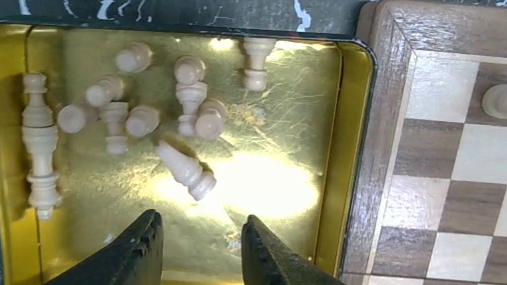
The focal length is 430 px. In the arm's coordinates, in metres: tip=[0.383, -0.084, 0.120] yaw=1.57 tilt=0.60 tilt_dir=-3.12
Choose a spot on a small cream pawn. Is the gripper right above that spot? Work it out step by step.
Small cream pawn: at (189, 174)
Spot straight below the gripper: (205, 154)
Offset right in the picture ≈ -0.009 m
Offset up in the picture ≈ -0.008 m
Picture right, in the arm's axes = (cos(yaw), sin(yaw)) = (cos(1.57), sin(1.57)) = (0.001, 1.000)
Picture up, in the arm's axes = (-sin(yaw), cos(yaw)) = (-1.000, 0.001)
Move = offset right × picture right + offset up × picture up = -0.009 × (0.001, 1.000) + (-0.008) × (-1.000, 0.001) = (0.008, -0.009) m
New position = tip + move = (0.383, -0.084) + (0.008, -0.009) = (0.391, -0.093) m
Length of the move = √(0.008² + (-0.009)²) = 0.012 m
Lined up (within 0.02 m)? 0.012 < 0.02, so yes
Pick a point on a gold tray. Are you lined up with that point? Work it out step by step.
Gold tray: at (283, 154)
Spot straight below the gripper: (205, 154)
Offset right in the picture ≈ 0.044 m
Offset up in the picture ≈ 0.000 m
Picture right, in the arm's axes = (cos(yaw), sin(yaw)) = (cos(1.57), sin(1.57)) = (0.001, 1.000)
Picture up, in the arm's axes = (-sin(yaw), cos(yaw)) = (-1.000, 0.001)
Move = offset right × picture right + offset up × picture up = 0.044 × (0.001, 1.000) + 0.000 × (-1.000, 0.001) = (0.000, 0.044) m
New position = tip + move = (0.383, -0.084) + (0.000, 0.044) = (0.383, -0.040) m
Length of the move = √(0.000² + 0.044²) = 0.044 m
Lined up (within 0.02 m)? 0.044 ≥ 0.02, so no
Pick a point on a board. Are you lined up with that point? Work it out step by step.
Board: at (495, 211)
Spot straight below the gripper: (205, 154)
Offset right in the picture ≈ 0.155 m
Offset up in the picture ≈ -0.025 m
Picture right, in the arm's axes = (cos(yaw), sin(yaw)) = (cos(1.57), sin(1.57)) = (0.001, 1.000)
Picture up, in the arm's axes = (-sin(yaw), cos(yaw)) = (-1.000, 0.001)
Move = offset right × picture right + offset up × picture up = 0.155 × (0.001, 1.000) + (-0.025) × (-1.000, 0.001) = (0.025, 0.155) m
New position = tip + move = (0.383, -0.084) + (0.025, 0.155) = (0.408, 0.071) m
Length of the move = √(0.025² + 0.155²) = 0.157 m
Lined up (within 0.02 m)? 0.157 ≥ 0.02, so no
